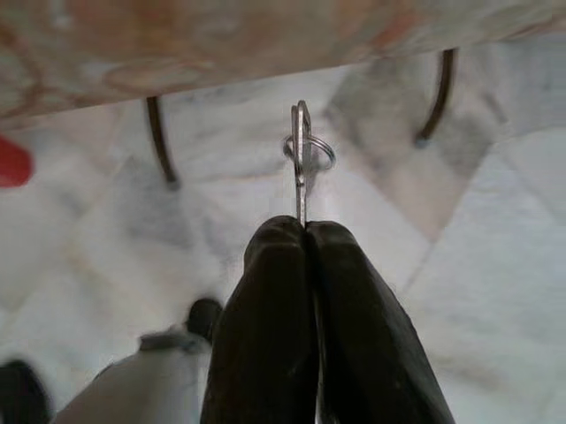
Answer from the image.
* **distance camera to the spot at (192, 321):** 58.0 cm
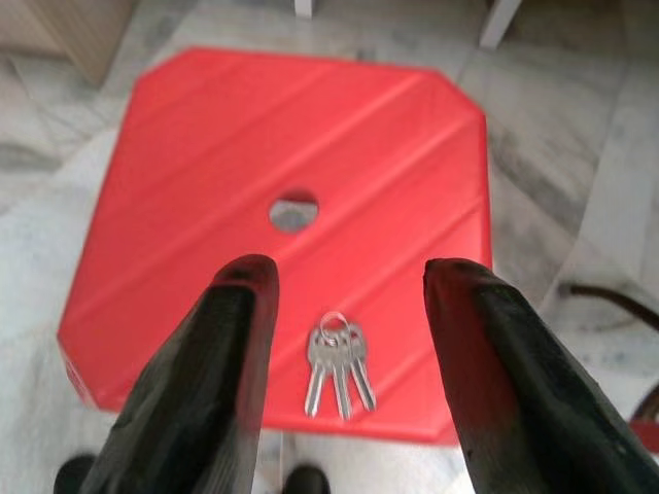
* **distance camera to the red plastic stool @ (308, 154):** 27.7 cm
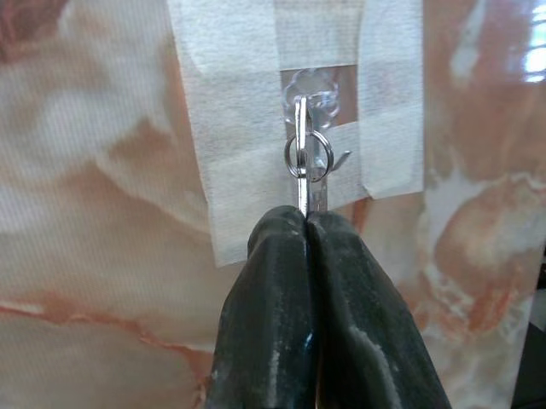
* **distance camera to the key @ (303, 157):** 11.9 cm
